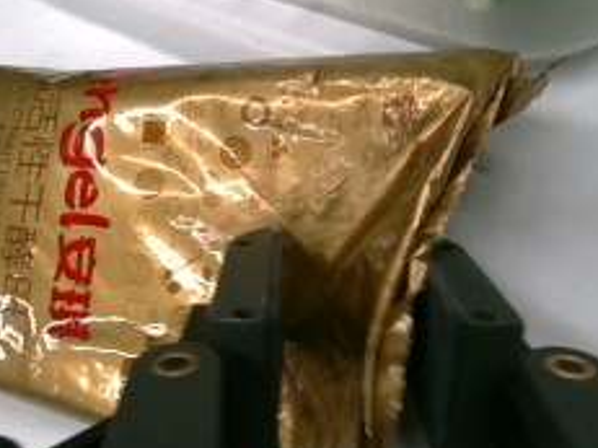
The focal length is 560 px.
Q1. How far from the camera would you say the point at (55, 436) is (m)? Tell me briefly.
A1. The range from the camera to the point at (55, 436) is 0.113 metres.

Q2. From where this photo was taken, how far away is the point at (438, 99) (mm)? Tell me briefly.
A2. The camera is separated from the point at (438, 99) by 84 millimetres.

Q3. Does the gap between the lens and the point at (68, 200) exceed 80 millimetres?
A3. yes

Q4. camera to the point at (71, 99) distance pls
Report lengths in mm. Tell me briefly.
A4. Along the camera's viewing axis, the point at (71, 99) is 125 millimetres out.

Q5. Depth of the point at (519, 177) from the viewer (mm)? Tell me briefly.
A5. The point at (519, 177) appears at a camera distance of 118 millimetres.

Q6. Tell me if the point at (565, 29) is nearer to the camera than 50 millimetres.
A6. no

